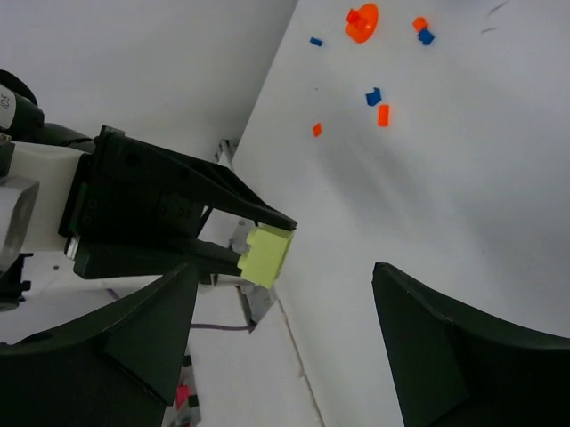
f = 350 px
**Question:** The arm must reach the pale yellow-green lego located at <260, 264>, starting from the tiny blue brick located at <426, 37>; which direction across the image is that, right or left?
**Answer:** Left

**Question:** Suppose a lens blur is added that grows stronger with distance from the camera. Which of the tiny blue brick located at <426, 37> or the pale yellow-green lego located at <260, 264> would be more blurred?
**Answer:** The tiny blue brick

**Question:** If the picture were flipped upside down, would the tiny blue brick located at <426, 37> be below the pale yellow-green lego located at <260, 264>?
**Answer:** Yes

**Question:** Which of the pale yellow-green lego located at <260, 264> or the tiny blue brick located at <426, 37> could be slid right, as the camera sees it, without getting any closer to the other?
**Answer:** The tiny blue brick

